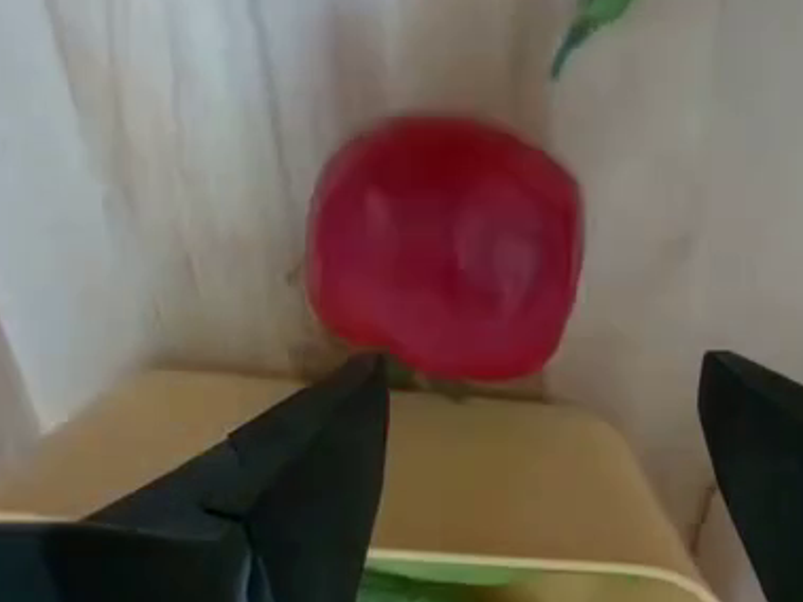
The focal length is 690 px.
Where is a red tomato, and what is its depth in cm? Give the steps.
Pixel: (448, 208)
Endpoints: (310, 228), (579, 266)
Size in pixels = √((579 − 310)² + (266 − 228)²) = 272 px
Real size ≈ 6.7 cm
Distance = focal length × real size / size in pixels = 690 × 6.7 / 272 = 17.0 cm
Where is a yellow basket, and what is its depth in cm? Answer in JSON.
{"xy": [520, 501], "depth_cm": 17.2}
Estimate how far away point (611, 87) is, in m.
0.187
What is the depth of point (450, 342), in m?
0.167
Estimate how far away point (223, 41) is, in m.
0.182
